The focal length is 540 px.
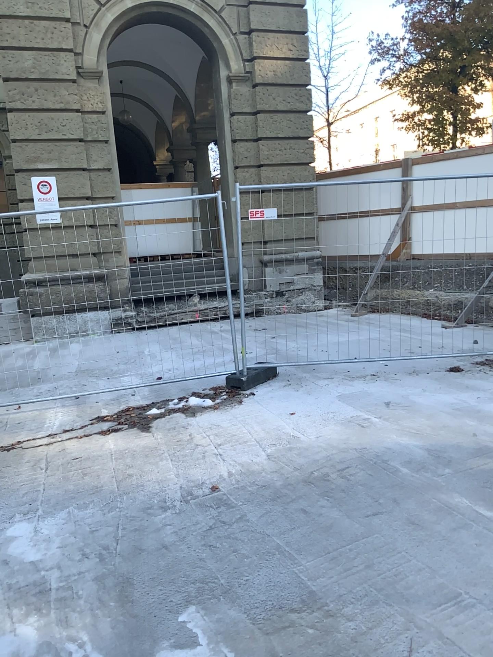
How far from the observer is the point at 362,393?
4973 mm

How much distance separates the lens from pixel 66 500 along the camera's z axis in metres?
3.38

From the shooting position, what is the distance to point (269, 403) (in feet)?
16.3

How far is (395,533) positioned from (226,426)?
2037 mm

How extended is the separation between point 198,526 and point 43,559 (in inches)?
31.1

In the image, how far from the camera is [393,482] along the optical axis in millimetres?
3170

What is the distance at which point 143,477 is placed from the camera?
3617mm

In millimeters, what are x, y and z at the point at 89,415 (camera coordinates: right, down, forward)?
(-1419, 862, 4969)

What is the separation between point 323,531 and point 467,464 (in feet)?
3.62

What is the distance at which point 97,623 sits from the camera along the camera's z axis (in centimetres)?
225

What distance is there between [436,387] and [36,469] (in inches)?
135

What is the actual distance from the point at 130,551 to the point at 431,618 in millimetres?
1453

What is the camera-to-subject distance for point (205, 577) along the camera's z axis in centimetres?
248

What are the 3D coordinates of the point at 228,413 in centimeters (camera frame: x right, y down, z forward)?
(-15, 81, 480)

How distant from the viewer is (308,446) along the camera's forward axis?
12.6 feet

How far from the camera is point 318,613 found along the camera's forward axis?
2172 millimetres

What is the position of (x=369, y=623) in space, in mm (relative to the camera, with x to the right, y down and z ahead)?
(474, 1154, 2078)
